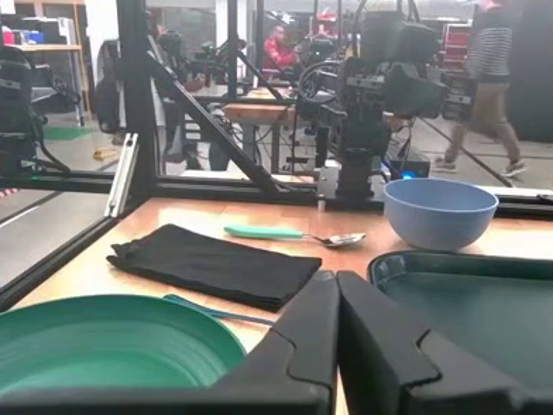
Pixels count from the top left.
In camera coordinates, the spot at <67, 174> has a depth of 32.8 inches.
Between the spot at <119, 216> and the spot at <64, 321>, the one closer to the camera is the spot at <64, 321>.
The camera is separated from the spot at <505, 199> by 30.2 inches.
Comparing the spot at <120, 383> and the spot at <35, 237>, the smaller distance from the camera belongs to the spot at <120, 383>.
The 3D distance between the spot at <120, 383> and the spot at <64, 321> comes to 3.5 inches.
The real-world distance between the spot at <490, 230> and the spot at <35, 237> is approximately 85.9 inches.
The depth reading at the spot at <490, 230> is 26.5 inches.
